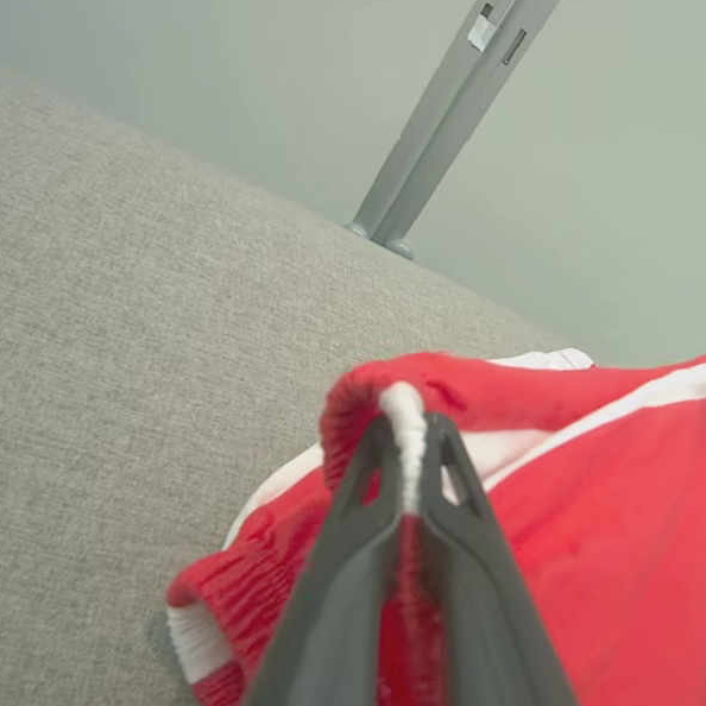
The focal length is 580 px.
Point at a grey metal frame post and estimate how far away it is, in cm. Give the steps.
Pixel: (424, 150)
Edges: (425, 92), (478, 123)
Span in the image = √((478 - 425)² + (123 - 92)²) = 61 px
Real span ≈ 6.7 cm
Depth = focal length · real span / span in the image = 580 · 6.7 / 61 = 63.7 cm
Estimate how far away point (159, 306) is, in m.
0.218
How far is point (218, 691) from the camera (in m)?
0.138
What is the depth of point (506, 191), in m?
0.694
